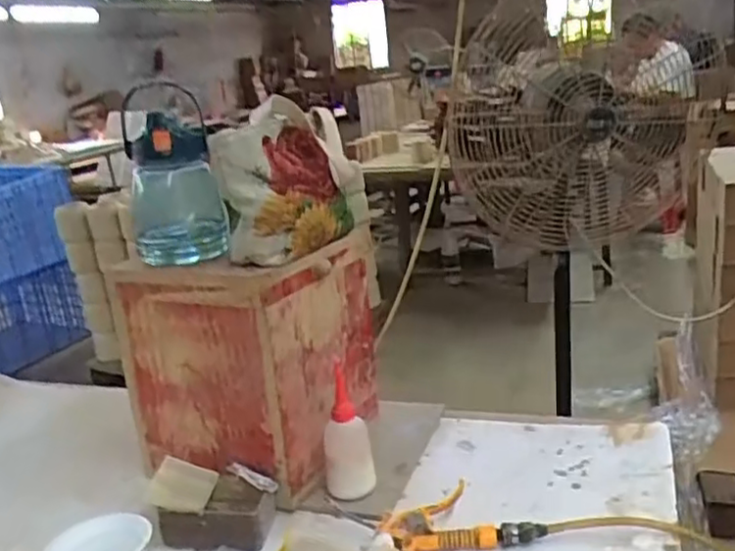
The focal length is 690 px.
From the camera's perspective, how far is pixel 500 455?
94.4 centimetres

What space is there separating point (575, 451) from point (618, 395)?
4.755 feet

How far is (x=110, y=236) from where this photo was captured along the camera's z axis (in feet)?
8.605

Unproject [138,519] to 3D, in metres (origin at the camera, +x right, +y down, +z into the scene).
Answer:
(-0.268, 0.285, 0.803)

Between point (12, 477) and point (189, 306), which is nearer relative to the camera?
point (189, 306)

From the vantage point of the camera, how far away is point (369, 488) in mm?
880

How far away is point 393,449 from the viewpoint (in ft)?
3.486

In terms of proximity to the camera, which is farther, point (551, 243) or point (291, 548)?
point (551, 243)

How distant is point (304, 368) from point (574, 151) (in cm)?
72.7

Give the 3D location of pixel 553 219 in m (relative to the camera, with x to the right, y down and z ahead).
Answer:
(0.400, -0.122, 1.479)

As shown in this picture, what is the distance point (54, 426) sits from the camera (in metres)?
1.138

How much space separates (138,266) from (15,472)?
1.329 feet

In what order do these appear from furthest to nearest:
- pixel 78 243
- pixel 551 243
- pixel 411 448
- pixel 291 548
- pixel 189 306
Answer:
pixel 78 243
pixel 551 243
pixel 411 448
pixel 189 306
pixel 291 548

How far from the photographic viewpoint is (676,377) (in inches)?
86.33

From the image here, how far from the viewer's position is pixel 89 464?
3.378 feet

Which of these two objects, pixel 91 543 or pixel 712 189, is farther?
pixel 712 189

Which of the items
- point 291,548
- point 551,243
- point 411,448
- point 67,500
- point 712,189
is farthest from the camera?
point 712,189

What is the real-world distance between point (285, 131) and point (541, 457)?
547 mm

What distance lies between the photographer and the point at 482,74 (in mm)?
2738

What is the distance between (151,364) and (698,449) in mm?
1503

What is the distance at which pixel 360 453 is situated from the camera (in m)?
0.871

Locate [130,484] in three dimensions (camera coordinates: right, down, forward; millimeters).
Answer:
(-328, 290, 949)

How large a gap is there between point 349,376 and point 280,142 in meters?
0.347
